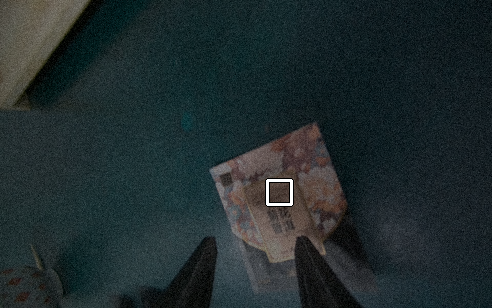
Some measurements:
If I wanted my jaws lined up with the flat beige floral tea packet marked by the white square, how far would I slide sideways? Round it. It comes to 2 cm right.
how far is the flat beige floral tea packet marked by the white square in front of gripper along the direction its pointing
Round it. Estimated 3 cm.
